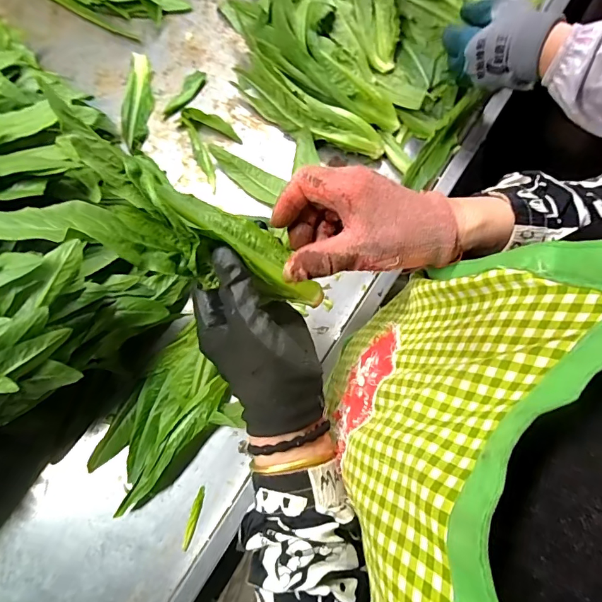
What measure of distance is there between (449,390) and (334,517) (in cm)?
12.6

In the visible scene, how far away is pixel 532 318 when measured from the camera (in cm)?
20.5

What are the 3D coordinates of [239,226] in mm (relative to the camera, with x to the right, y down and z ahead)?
(-44, -54, 301)

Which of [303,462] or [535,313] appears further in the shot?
[303,462]

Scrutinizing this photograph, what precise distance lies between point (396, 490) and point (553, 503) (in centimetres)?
6.7

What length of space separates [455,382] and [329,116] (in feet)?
1.32

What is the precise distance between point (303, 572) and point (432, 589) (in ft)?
0.41

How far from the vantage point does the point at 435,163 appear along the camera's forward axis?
532mm

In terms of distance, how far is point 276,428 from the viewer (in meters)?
0.28

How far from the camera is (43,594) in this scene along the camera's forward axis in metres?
0.44

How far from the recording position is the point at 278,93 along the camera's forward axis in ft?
1.71

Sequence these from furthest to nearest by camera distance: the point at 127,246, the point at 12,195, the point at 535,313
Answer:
the point at 12,195, the point at 127,246, the point at 535,313

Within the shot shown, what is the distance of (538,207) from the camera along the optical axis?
30.3 cm

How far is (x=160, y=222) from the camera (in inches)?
10.94

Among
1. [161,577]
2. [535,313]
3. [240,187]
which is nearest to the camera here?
[535,313]

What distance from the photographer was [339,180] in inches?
11.53

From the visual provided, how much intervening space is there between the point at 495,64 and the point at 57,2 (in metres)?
0.56

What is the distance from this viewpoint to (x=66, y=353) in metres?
0.37

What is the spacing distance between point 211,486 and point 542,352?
394 mm

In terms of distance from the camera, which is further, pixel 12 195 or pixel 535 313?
pixel 12 195

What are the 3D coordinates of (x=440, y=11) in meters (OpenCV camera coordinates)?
(0.172, -0.358, 0.517)

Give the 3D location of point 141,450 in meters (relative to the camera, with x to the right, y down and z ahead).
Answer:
(-0.175, 0.163, 0.457)

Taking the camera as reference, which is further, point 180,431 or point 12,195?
point 180,431
